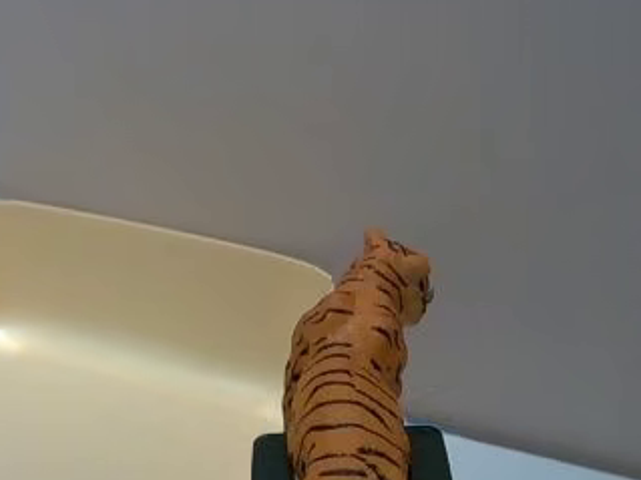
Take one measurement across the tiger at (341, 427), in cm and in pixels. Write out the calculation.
Real size ≈ 2.4 cm
Opposite edges: (284, 425), (404, 430)
Size in the image = sqrt((404 - 284)^2 + (430 - 425)^2) = 120 px
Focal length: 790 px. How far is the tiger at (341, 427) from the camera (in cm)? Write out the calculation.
Depth = focal length * real size / size in the image = 790 * 2.4 / 120 = 15.8 cm
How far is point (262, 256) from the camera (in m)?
0.395
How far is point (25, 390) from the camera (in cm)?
40.4
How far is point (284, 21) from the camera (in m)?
0.350
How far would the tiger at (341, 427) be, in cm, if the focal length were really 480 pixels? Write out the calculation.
Depth = focal length * real size / size in the image = 480 * 2.4 / 120 = 9.6 cm
